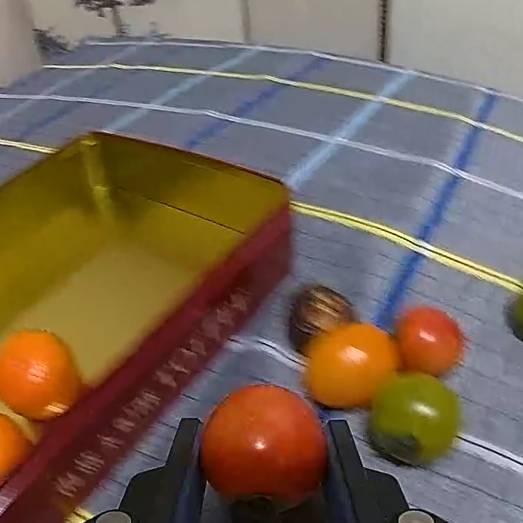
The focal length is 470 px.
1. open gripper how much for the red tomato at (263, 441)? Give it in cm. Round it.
3 cm.
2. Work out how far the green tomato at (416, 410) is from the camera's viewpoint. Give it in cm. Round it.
16 cm.
